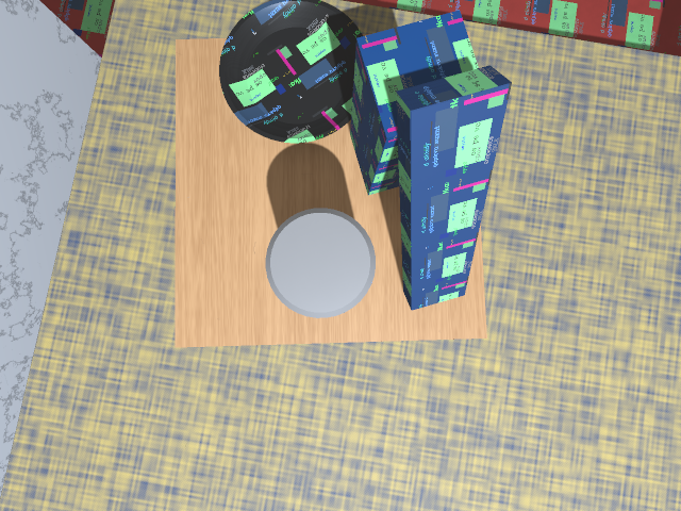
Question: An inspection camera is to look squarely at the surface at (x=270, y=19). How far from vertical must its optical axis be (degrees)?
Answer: Around 28 degrees

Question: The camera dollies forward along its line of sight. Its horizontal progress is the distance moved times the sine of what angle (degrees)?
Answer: Around 4 degrees

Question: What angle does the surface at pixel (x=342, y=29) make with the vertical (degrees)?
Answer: Around 61 degrees

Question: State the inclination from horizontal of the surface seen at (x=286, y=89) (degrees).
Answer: Around 0 degrees

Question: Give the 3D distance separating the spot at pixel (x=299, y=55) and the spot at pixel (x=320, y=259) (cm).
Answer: Around 23.8 centimeters

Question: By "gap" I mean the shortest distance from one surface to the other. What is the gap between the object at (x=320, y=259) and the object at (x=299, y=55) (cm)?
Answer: Around 8.4 centimeters

